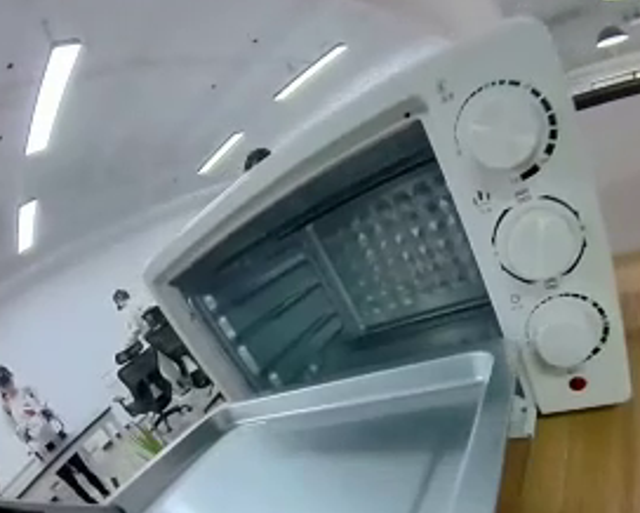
The z-distance from the camera to the oven at pixel (405, 267) is 51.4 centimetres.
From the viewpoint of this photo, the surface at (349, 337) is 56.6 centimetres away.
Relative to the camera, the surface at (375, 165) sits at a depth of 27.9 centimetres.
The z-distance from the camera to the surface at (427, 262) is 49.3 centimetres.
The scene depth at the surface at (245, 497) is 18.9 centimetres.
From the surface at (245, 497) to the oven at pixel (405, 267) it is 39.0 centimetres.
The camera is separated from the surface at (356, 243) by 54.8 centimetres.
